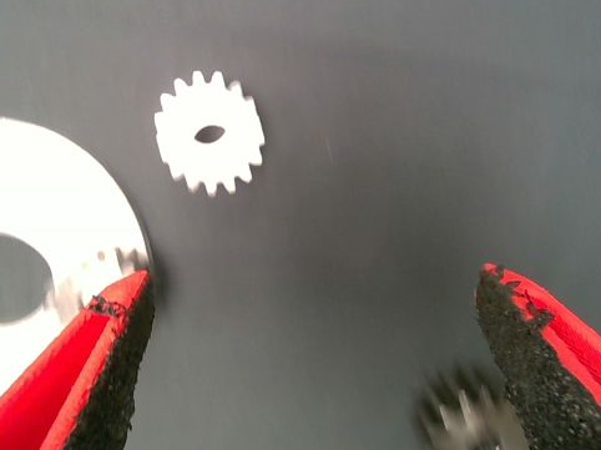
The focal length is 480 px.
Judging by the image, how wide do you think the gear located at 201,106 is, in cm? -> Somewhere near 4.7 cm.
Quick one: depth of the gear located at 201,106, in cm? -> Roughly 21.9 cm.
